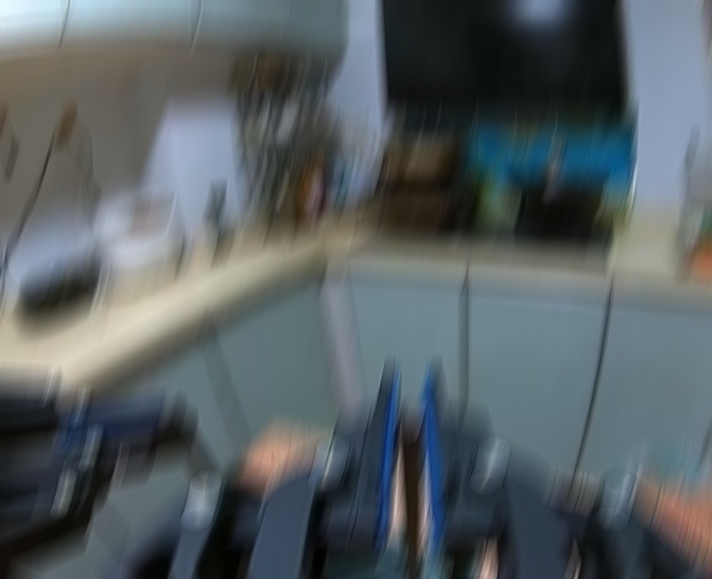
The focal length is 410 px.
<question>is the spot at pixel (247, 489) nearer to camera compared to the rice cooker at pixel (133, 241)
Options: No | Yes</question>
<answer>Yes</answer>
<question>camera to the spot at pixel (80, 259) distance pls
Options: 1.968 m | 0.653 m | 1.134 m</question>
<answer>1.134 m</answer>
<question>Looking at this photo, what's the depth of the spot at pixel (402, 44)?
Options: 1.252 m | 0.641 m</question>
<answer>1.252 m</answer>
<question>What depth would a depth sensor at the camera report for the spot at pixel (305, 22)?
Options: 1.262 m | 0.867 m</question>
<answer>1.262 m</answer>
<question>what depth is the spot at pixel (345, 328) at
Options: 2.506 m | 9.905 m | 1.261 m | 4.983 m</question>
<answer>1.261 m</answer>
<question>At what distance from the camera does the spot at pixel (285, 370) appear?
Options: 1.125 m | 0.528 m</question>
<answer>1.125 m</answer>
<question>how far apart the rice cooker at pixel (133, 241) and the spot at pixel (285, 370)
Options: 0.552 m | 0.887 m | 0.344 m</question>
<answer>0.552 m</answer>
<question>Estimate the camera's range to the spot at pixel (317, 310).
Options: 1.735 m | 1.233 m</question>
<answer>1.233 m</answer>
